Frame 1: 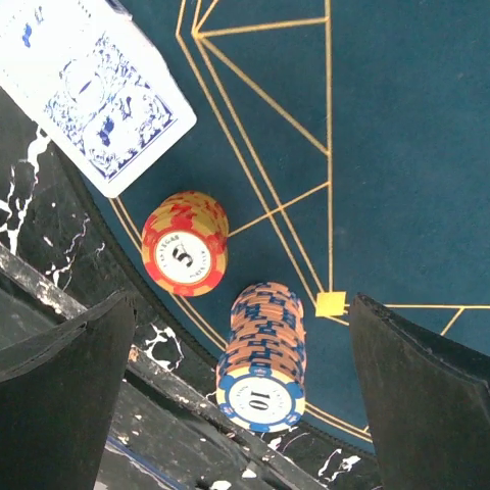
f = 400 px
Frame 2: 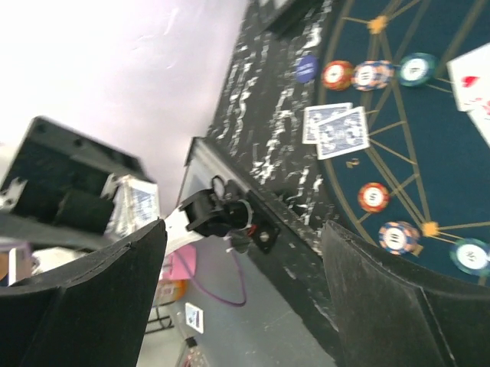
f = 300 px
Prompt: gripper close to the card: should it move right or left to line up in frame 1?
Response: Left.

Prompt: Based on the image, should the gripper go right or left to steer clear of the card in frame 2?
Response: Left.

